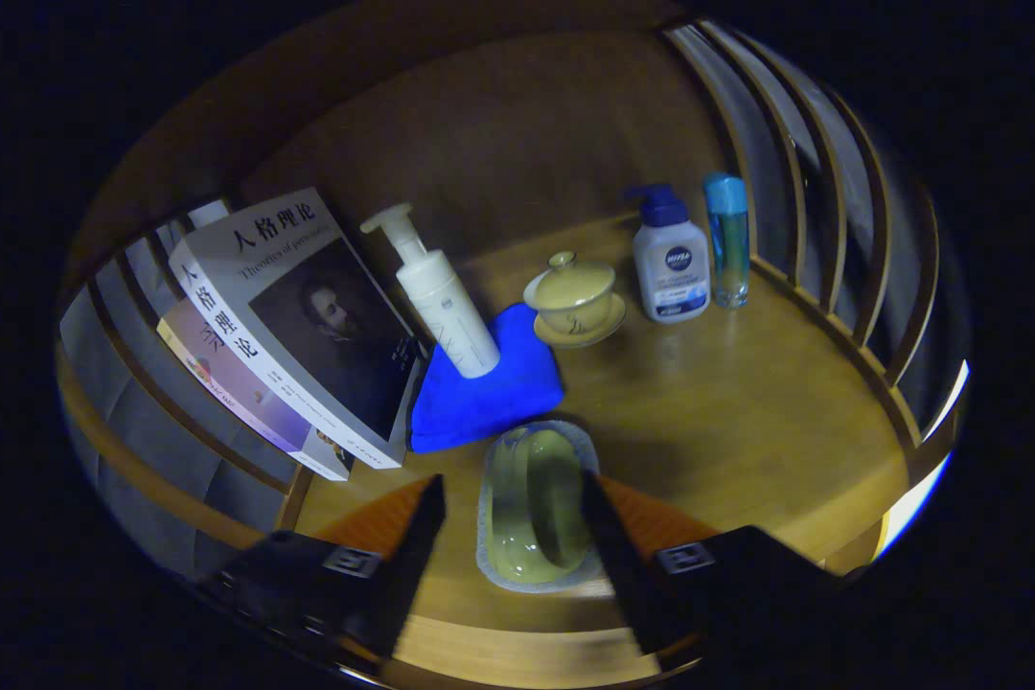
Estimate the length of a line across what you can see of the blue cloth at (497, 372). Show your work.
True span ~ 13.2 cm
Edges: (412, 412), (549, 349)
Span in pixels = sqrt((549 - 412)**2 + (412 - 349)**2) = 151 px
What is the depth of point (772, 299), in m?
0.224
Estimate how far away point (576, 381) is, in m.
0.252
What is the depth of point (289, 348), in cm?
17.3
